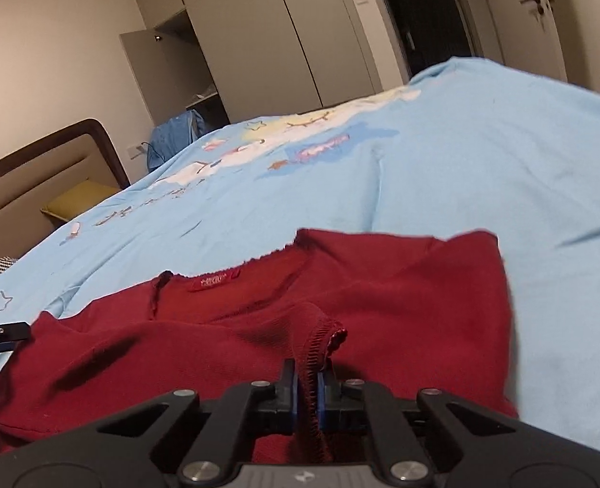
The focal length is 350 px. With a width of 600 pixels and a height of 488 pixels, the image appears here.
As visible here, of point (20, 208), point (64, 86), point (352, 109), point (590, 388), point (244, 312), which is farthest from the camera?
point (64, 86)

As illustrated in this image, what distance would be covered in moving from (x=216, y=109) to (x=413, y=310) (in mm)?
3064

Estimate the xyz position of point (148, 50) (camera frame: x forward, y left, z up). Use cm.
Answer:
(257.9, 131.7, 172.6)

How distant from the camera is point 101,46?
7.105 feet

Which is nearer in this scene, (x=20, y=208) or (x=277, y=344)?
(x=277, y=344)

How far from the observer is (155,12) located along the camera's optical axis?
8.170ft

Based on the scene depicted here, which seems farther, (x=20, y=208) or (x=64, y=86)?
(x=64, y=86)

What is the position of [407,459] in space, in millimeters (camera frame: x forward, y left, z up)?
(56, -21, -40)

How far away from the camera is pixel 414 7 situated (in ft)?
10.037

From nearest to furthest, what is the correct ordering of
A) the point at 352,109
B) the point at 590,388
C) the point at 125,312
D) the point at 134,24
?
the point at 590,388
the point at 125,312
the point at 352,109
the point at 134,24

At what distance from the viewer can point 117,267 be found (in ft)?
1.601

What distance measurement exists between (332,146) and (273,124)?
0.879 meters

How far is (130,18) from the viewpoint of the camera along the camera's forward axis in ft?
7.891

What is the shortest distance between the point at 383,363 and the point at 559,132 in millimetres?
377

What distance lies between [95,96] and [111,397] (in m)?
2.691

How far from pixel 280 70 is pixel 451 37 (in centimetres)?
208.0

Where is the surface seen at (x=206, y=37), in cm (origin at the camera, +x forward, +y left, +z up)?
(249.6, 75.9, 171.0)

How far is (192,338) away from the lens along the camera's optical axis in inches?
7.06

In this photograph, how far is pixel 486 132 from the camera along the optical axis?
1.326 ft

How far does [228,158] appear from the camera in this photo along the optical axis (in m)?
1.060

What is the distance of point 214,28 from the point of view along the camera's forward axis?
244.2 cm

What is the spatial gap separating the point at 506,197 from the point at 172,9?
3243 mm

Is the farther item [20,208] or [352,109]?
[20,208]
